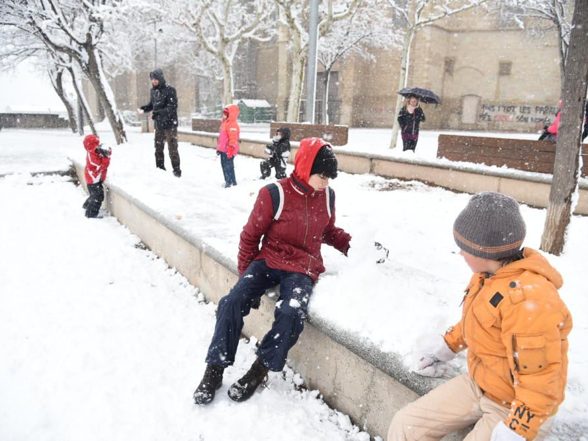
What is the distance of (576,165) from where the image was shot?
155 inches

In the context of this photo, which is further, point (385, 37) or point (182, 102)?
point (182, 102)

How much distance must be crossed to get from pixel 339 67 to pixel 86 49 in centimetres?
1921

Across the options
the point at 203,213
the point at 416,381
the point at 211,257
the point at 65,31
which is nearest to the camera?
the point at 416,381

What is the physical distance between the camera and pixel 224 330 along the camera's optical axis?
8.06 ft

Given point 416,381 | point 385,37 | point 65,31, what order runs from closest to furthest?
point 416,381, point 65,31, point 385,37

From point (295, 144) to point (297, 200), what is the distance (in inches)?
333

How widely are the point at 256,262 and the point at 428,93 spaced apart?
8572 millimetres

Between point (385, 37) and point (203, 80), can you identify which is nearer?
point (385, 37)

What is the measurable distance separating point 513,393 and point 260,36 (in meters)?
36.7

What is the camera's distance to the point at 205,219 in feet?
14.7

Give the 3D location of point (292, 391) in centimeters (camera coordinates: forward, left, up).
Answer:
(261, 1, -115)

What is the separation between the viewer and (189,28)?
647 inches

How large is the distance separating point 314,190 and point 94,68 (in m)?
13.5

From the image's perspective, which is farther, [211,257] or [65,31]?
[65,31]

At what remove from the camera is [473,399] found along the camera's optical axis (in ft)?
5.25

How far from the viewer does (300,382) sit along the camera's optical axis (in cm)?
267

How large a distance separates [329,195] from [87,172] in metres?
5.25

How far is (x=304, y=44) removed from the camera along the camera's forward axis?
1483cm

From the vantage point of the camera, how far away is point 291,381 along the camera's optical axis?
8.89ft

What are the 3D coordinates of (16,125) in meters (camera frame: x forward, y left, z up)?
(28.06, 19.81, 6.76)

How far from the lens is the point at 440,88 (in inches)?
1044

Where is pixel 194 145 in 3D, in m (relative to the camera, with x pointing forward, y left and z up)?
(15.66, 3.98, 2.99)
